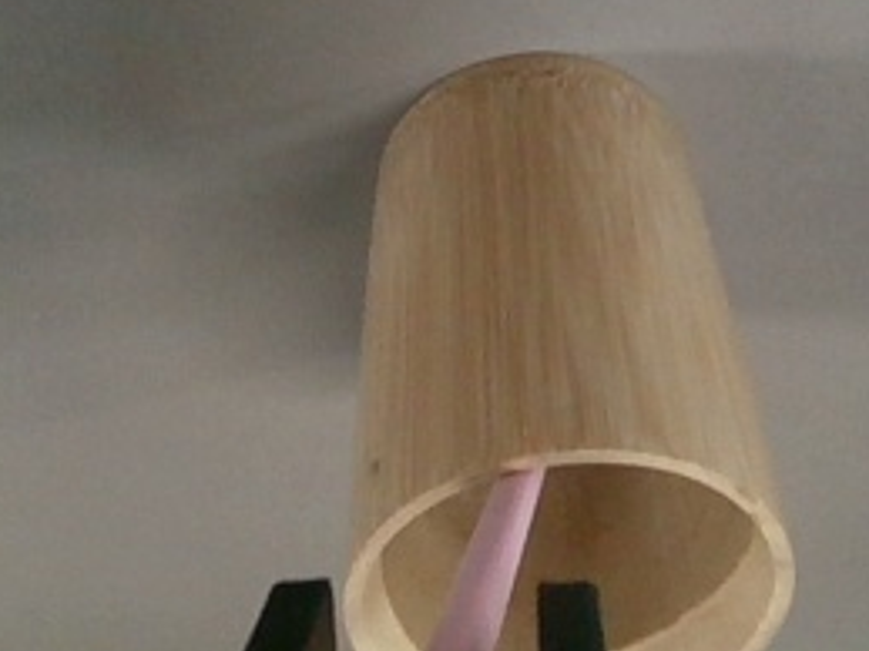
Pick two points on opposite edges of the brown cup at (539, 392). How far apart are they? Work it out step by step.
Actual span: about 7.5 cm
Edges: (360, 392), (753, 392)
Span in pixels = 753 - 360 = 393 px
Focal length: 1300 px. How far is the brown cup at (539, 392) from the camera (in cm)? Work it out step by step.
Depth = focal length * actual span / span in pixels = 1300 * 7.5 / 393 = 24.8 cm
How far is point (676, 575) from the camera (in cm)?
25.8
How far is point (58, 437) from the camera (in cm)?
37.6
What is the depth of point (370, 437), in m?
0.240
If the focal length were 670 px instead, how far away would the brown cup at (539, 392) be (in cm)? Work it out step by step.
Depth = focal length * actual span / span in pixels = 670 * 7.5 / 393 = 12.8 cm
